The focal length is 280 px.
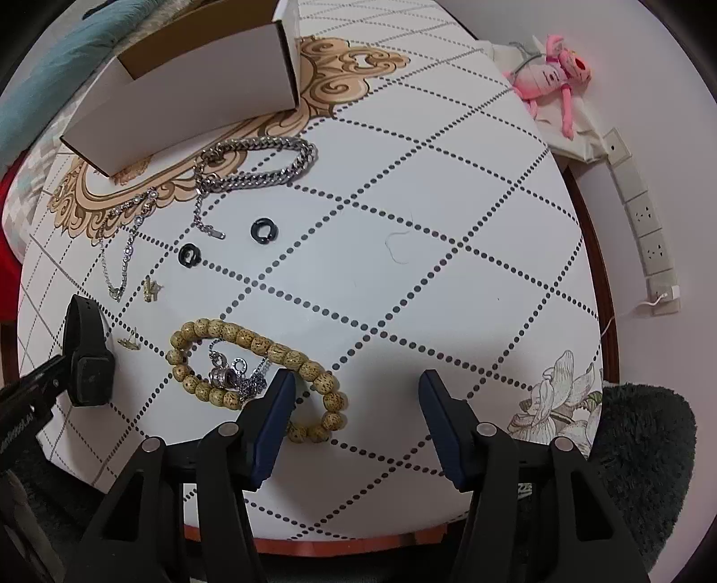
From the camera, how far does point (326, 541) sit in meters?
0.112

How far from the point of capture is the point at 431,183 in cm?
13.9

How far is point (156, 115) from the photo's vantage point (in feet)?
0.367

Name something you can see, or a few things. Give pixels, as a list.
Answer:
- thick silver chain (269, 167)
- wall power strip (645, 215)
- pink plush toy (551, 71)
- dark fuzzy seat (645, 448)
- small silver chain (233, 375)
- wooden bead bracelet (251, 341)

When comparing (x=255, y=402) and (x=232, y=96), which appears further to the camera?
(x=232, y=96)

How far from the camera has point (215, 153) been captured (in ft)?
0.467

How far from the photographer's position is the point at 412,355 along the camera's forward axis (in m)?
0.126

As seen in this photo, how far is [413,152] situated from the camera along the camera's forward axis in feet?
0.465

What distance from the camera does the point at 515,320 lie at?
128 millimetres

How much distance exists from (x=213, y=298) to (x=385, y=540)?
16.4cm

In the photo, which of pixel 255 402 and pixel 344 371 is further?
pixel 344 371

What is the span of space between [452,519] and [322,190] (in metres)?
0.198

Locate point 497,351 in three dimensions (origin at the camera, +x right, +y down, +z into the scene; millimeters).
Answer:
(71, 24, 126)

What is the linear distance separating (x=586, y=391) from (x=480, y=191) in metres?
0.140

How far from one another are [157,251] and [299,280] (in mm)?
96

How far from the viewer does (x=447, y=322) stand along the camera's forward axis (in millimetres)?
128

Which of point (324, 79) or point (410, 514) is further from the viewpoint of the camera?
point (324, 79)

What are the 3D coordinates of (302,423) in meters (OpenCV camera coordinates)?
(-0.026, 0.057, 0.121)
